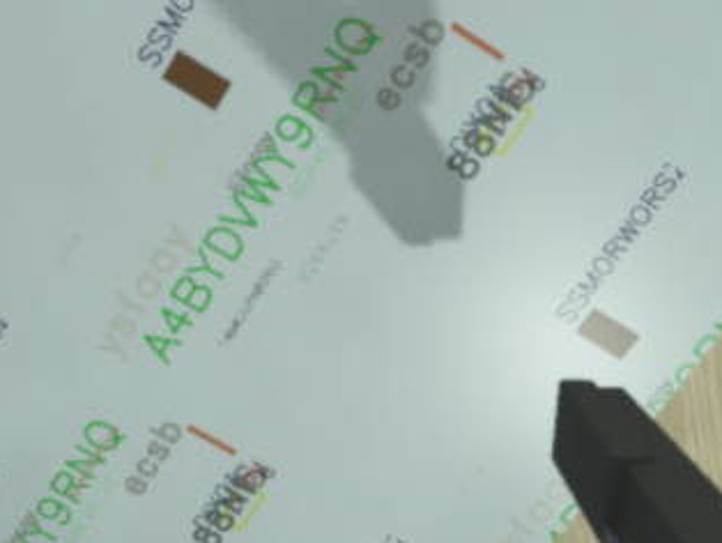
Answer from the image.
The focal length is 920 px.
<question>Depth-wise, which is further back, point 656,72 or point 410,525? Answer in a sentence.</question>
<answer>Of the pair point 656,72 and point 410,525, the one farther out is point 410,525.</answer>
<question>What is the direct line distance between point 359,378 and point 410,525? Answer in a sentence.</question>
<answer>distance from point 359,378 to point 410,525 is roughly 41 mm</answer>
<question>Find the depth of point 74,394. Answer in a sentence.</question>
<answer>The distance from the camera to point 74,394 comes out to 210 mm.</answer>
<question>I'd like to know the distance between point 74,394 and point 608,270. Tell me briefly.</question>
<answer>Straight-line distance, point 74,394 to point 608,270: 124 mm.</answer>
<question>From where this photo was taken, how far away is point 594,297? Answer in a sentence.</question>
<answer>The camera sees point 594,297 at a depth of 213 mm.</answer>
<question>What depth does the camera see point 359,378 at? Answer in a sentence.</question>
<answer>In this image, the depth of point 359,378 is roughly 215 mm.</answer>
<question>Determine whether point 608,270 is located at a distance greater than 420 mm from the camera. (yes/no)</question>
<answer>No</answer>
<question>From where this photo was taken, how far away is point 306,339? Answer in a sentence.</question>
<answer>The distance from the camera to point 306,339 is 211 mm.</answer>
